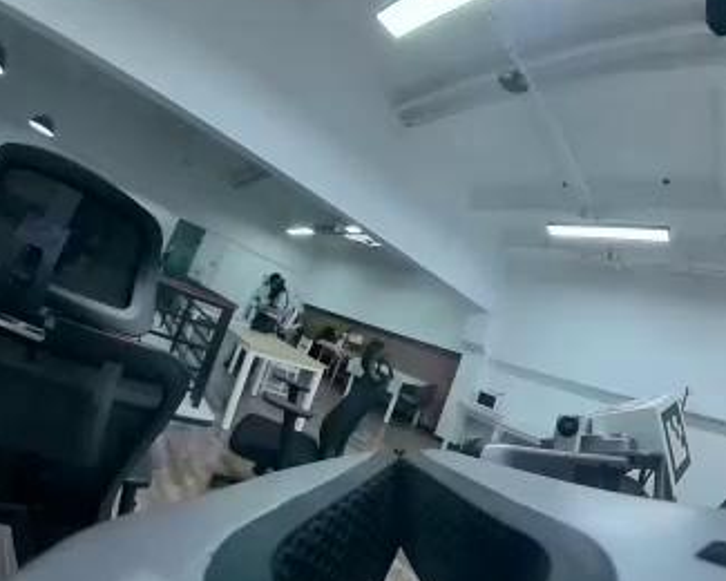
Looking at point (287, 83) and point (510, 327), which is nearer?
point (287, 83)

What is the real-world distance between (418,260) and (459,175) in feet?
3.938

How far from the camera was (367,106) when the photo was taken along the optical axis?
310.1 cm

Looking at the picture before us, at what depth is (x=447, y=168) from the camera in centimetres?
387.8

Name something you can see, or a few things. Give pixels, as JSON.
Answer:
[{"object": "chair", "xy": [7, 365]}]

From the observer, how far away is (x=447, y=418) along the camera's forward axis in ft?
15.022

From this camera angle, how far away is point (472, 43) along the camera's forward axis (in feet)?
7.240

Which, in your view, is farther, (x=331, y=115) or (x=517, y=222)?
(x=517, y=222)

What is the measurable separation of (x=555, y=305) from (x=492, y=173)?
193.3 centimetres

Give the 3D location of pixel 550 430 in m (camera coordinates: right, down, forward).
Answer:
(2.241, 1.705, 3.546)

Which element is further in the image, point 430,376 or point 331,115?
point 430,376

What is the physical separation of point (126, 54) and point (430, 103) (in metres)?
2.530

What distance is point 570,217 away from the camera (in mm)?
3344

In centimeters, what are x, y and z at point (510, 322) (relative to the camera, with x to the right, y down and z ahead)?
(203.2, 45.5, 438.2)

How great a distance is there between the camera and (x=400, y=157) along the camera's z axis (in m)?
3.461

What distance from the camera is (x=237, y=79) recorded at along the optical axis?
2.358 metres

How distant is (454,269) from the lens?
4096 millimetres

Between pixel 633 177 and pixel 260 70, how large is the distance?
3.501 metres
